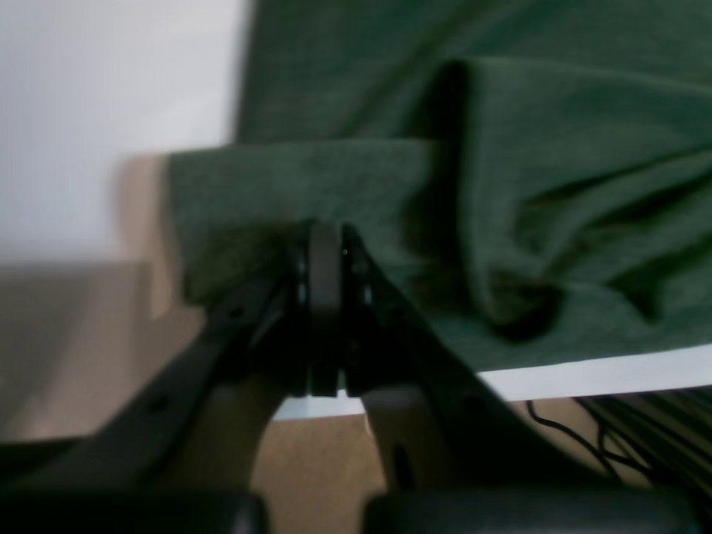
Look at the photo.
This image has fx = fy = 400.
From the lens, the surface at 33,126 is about 9 cm away.
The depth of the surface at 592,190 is 14 cm.
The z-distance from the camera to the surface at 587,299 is 14 cm.
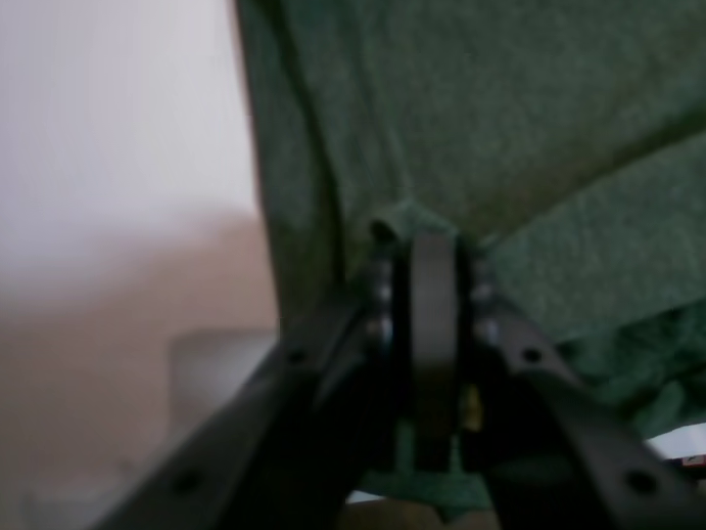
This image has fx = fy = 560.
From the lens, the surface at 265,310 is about 17 cm away.
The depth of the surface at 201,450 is 7 cm.
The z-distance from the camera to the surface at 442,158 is 15 cm.
